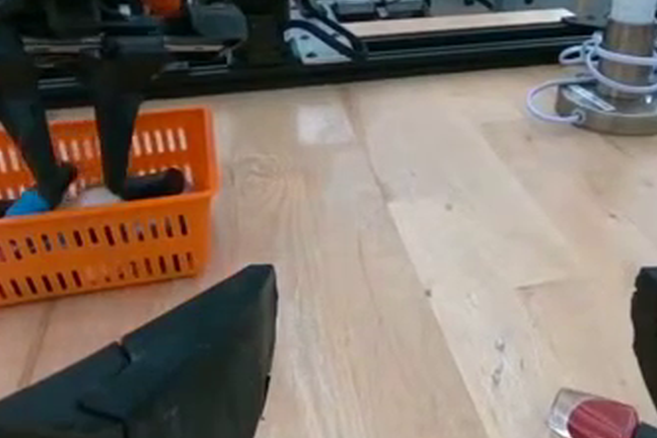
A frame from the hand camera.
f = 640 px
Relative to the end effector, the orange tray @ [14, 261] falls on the left.
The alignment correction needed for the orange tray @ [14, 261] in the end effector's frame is 18.9 centimeters to the left and 8.8 centimeters down.
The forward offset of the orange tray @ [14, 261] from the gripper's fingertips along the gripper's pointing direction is 17.1 centimeters.
